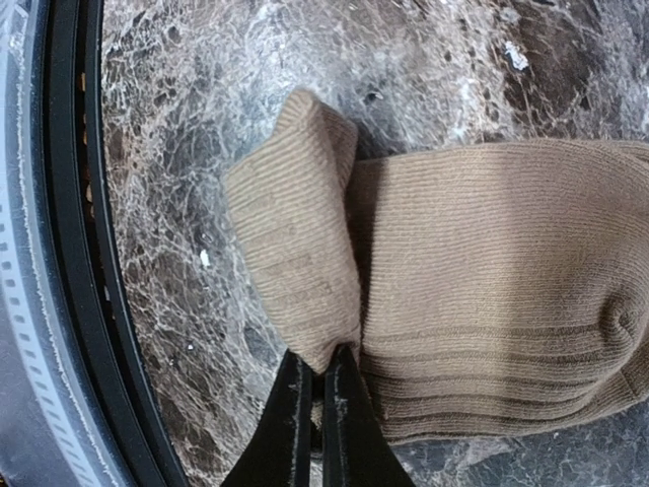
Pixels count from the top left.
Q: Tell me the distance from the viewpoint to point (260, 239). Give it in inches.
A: 2.7 in.
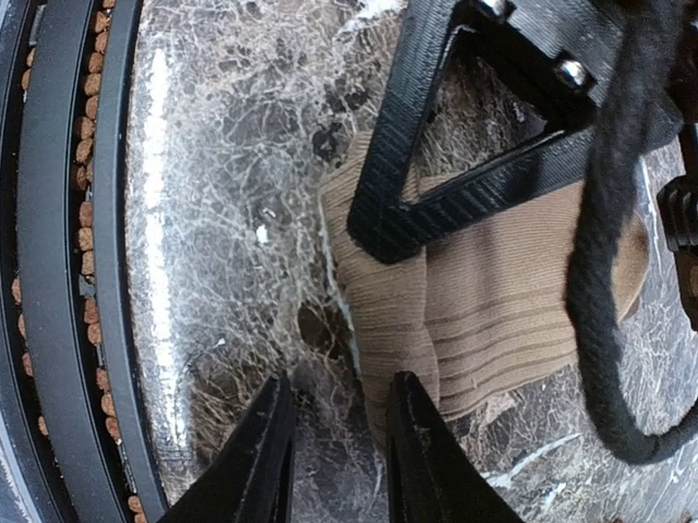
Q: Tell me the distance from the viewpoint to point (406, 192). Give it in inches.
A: 3.5 in.
